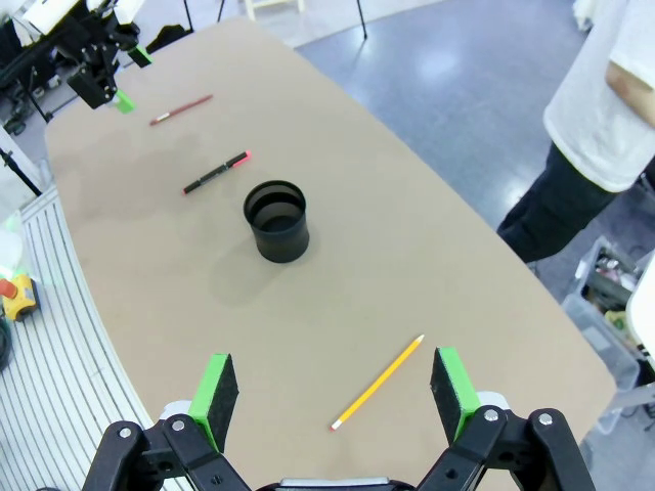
depth of the point at (39, 286): 67.1 centimetres
the point at (253, 78) camera distance: 72.3 centimetres
the point at (404, 299) depth: 53.1 centimetres
the point at (517, 20) camera range: 254.7 centimetres
the point at (393, 82) depth value: 207.4 centimetres
depth at the point at (390, 238): 57.0 centimetres
